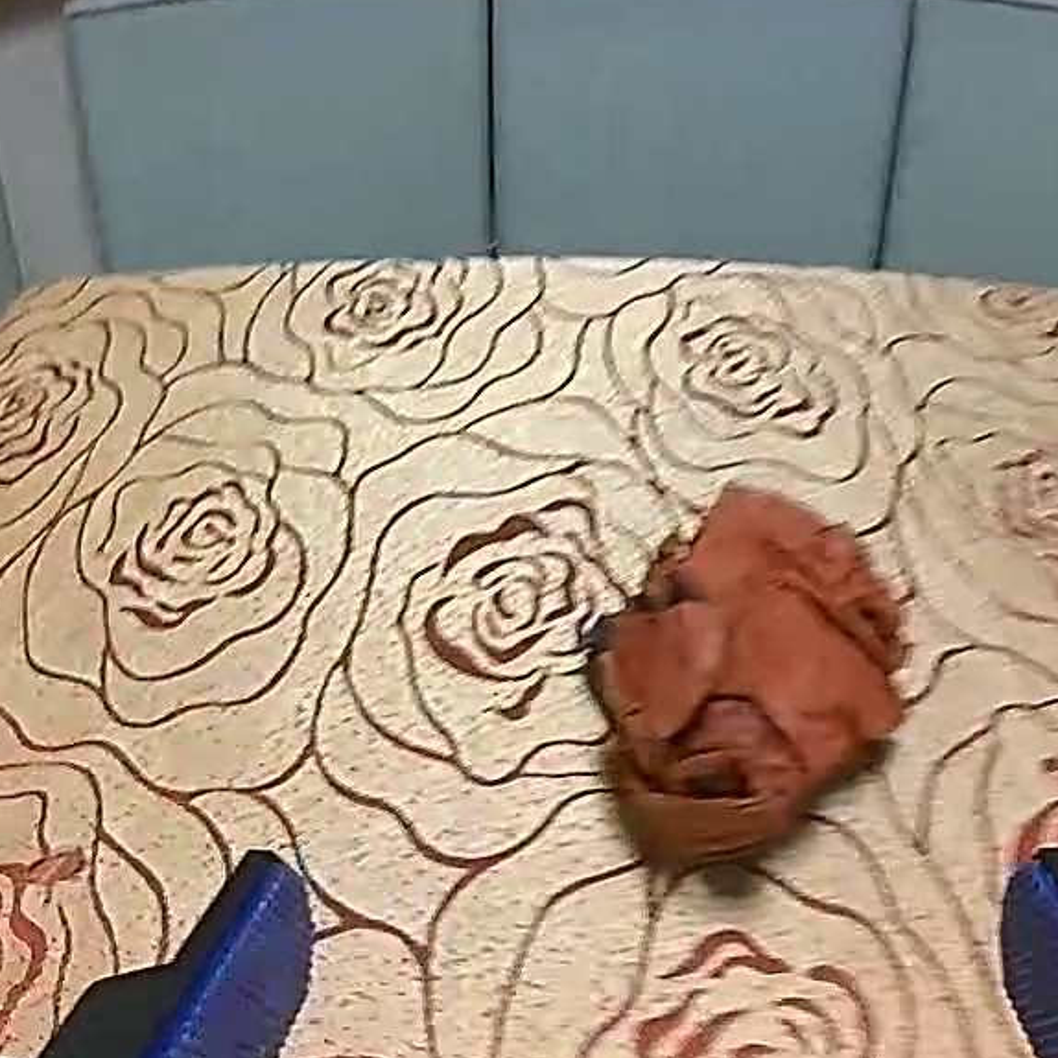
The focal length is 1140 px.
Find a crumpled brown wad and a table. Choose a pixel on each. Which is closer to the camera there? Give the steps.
Crumpled brown wad: at (752, 693), depth ≈ 22.2 cm
Table: at (209, 537), depth ≈ 31.3 cm
Depths: 22.2 < 31.3
Answer: crumpled brown wad
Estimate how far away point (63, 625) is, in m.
0.28
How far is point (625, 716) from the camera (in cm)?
22.1
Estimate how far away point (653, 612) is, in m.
0.22
